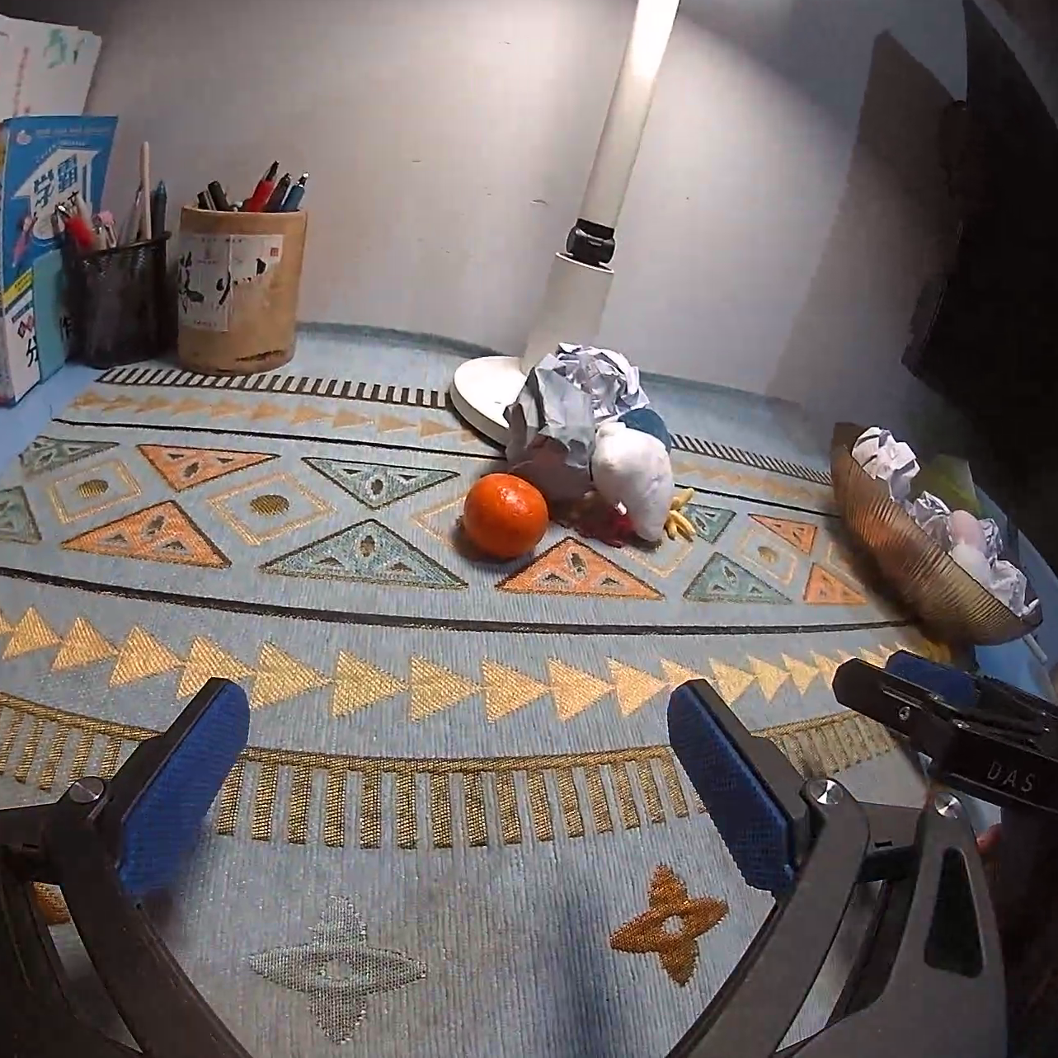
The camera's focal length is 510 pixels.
Suppose the pen holder seen at (238, 263) exactly fills one box and the orange seen at (504, 519) exactly fills another. Which box holds the pen holder seen at (238, 263), the smaller box or the bigger box? The bigger box
Which would need the smaller protective sleeve, the orange seen at (504, 519) or the pen holder seen at (238, 263)? The orange
